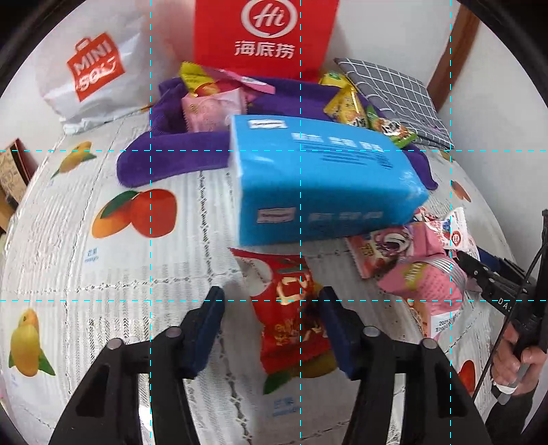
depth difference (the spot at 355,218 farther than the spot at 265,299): 3.7 centimeters
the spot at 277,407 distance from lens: 9.1 centimeters
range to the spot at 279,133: 12.9 centimeters
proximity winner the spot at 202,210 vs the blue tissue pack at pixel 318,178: the blue tissue pack at pixel 318,178
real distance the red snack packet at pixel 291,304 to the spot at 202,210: 10.2 centimeters
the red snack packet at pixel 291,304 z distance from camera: 10.3 centimeters
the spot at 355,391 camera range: 9.9 centimeters
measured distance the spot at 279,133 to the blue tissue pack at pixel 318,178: 4.4 centimeters
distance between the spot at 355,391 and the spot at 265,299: 8.7 centimeters
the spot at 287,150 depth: 12.0 centimeters
